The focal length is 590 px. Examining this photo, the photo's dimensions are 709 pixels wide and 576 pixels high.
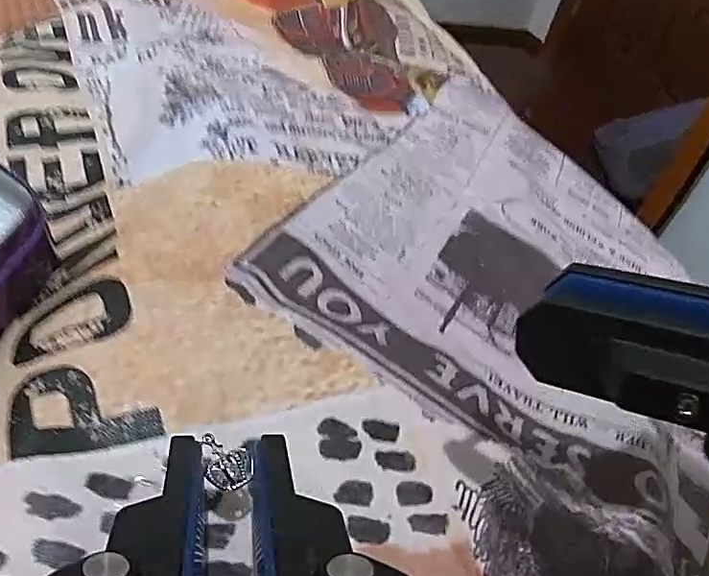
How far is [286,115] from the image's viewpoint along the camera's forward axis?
28.3 cm

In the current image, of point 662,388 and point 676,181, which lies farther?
point 676,181

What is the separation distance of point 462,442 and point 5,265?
0.150m

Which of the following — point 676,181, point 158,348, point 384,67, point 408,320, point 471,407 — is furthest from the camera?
point 676,181

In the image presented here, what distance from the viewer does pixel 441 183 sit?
0.298 meters

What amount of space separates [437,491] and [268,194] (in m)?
0.127

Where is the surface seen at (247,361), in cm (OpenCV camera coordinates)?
(-3.1, 2.1, 16.6)

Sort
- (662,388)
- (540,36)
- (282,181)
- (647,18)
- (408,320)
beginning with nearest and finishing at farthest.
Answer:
(662,388), (408,320), (282,181), (647,18), (540,36)

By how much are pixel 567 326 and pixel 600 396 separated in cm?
1.5

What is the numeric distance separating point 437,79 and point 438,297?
8.67 inches

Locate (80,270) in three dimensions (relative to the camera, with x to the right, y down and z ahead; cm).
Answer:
(-9.1, -0.6, 18.1)

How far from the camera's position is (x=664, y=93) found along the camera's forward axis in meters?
1.669

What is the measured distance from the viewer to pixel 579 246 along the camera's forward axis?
30.9cm

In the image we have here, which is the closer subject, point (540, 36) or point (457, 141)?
point (457, 141)

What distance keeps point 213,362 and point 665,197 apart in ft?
4.100

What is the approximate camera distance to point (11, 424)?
0.431 ft

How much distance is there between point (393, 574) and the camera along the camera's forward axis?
0.261 feet

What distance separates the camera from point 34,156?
22.7cm

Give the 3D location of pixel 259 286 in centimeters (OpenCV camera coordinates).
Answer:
(-3.0, -0.1, 18.8)

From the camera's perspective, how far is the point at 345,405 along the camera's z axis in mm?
166

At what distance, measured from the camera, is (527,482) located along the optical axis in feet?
0.539

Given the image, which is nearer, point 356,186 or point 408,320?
point 408,320

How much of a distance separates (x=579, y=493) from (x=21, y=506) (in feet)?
0.518
